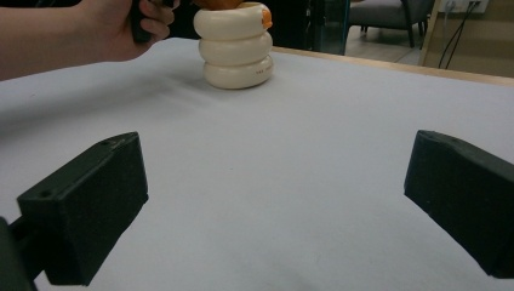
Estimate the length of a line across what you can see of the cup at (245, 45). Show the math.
True size ≈ 9.8 cm
Edge pixels: (200, 52), (272, 41)
Apparent size = √((272 − 200)² + (52 − 41)²) = 73 px
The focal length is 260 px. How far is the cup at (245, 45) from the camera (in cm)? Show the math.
Distance = focal length × true size ÷ apparent size = 260 × 9.8 ÷ 73 = 34.9 cm
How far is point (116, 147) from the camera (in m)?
0.075
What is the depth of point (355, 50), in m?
2.966
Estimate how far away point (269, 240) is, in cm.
16.2
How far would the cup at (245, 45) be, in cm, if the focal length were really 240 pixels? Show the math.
Distance = focal length × true size ÷ apparent size = 240 × 9.8 ÷ 73 = 32.2 cm
